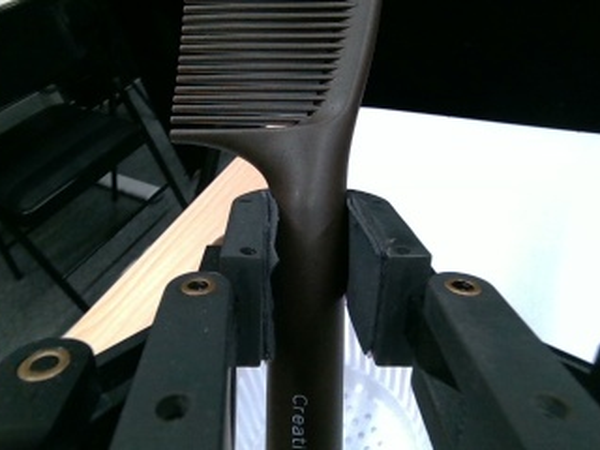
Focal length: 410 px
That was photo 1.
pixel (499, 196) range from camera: 371 mm
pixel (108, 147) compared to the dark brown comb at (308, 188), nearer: the dark brown comb at (308, 188)
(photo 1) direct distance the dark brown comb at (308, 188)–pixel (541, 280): 271 mm
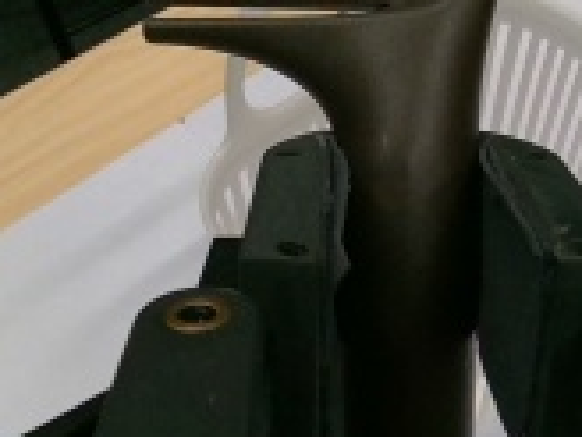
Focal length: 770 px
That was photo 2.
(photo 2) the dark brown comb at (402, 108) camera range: 97 mm
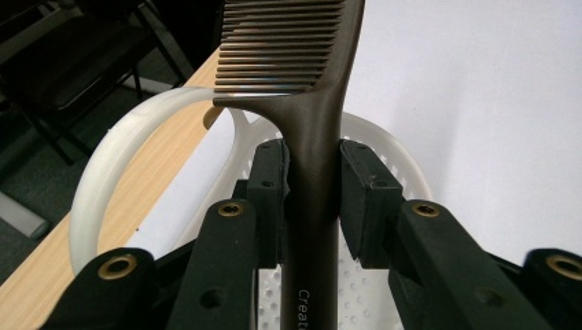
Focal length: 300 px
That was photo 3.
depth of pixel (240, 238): 64 mm
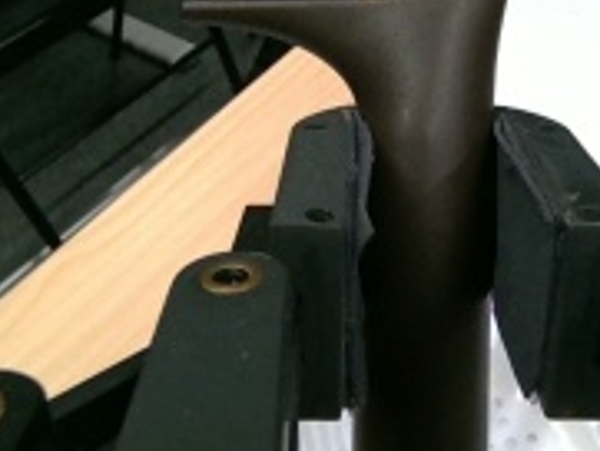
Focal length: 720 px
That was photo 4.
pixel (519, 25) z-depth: 431 mm
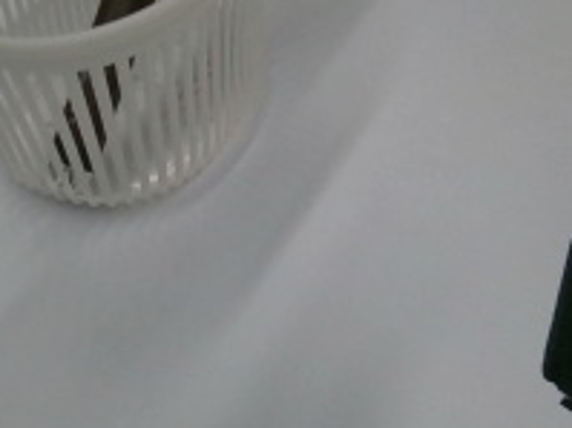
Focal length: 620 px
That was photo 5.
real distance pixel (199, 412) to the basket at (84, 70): 111 mm
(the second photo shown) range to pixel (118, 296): 299 mm
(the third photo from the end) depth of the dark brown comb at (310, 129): 99 mm
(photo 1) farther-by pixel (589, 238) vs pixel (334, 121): 226 mm
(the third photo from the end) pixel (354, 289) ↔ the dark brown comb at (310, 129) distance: 121 mm
